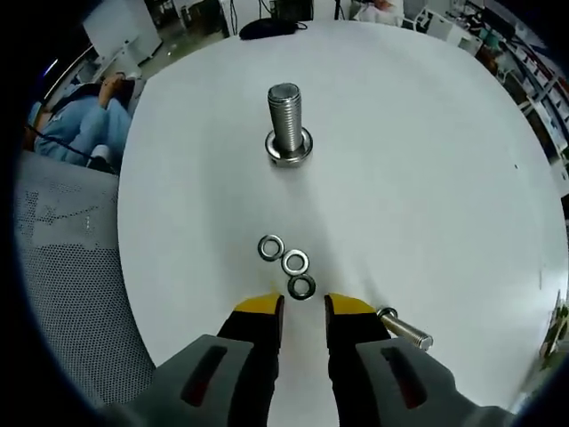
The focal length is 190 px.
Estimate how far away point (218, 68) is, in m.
0.203
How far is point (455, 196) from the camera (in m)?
0.139
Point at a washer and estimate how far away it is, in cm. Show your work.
Location: (295, 253)
Endpoints: (292, 249), (297, 274)
Apparent span = √((297 − 292)² + (274 − 249)²) = 25 px
Physical span ≈ 1.8 cm
Distance from the camera = focal length × physical span ÷ apparent span = 190 × 1.8 ÷ 25 = 13.7 cm
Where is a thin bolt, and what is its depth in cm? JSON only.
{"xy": [285, 102], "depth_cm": 9.1}
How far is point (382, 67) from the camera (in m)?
0.195
